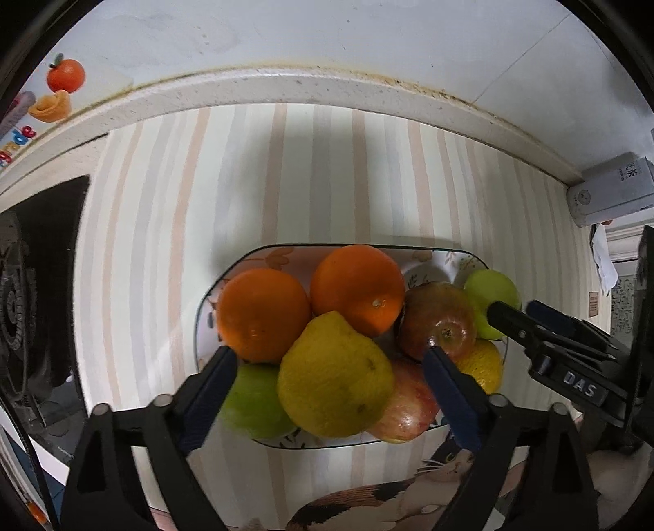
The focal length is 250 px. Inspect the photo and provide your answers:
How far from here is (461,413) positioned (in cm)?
6.9

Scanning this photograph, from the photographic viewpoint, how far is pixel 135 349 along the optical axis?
0.171 meters

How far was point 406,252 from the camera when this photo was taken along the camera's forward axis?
0.617 ft

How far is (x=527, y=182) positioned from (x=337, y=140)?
28.3 centimetres

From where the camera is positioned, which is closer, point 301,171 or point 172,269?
point 172,269

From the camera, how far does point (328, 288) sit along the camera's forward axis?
0.146 metres

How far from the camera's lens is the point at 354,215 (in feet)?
0.696

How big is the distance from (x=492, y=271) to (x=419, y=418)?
12.9cm

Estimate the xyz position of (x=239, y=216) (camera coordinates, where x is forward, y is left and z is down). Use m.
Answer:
(0.196, 0.075, -0.051)

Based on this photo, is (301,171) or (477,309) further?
(301,171)

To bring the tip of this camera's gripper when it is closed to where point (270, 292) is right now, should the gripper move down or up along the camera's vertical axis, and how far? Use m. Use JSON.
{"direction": "up", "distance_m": 0.026}

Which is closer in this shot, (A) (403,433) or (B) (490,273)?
(A) (403,433)

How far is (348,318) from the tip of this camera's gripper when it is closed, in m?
0.022

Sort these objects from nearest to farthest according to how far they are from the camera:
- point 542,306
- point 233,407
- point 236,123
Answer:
point 233,407, point 542,306, point 236,123

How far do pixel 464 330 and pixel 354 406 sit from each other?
0.098 m

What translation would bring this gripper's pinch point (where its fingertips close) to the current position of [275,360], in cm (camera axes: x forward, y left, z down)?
(2.0, 3.3, 1.8)

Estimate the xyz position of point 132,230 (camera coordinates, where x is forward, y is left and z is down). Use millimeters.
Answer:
(178, 184, -44)

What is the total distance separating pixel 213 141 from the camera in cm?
19.6

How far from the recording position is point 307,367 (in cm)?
11.0

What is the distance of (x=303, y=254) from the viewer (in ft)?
0.579

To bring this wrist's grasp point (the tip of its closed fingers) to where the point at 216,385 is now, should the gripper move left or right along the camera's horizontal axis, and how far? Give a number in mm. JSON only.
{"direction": "left", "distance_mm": 45}

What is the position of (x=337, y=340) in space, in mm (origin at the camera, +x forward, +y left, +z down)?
(118, -4, 30)

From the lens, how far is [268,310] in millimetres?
139

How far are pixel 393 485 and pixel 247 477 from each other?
0.511ft

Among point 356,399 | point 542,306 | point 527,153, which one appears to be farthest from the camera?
point 527,153

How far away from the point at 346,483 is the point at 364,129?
362 mm

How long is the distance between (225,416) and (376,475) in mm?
176
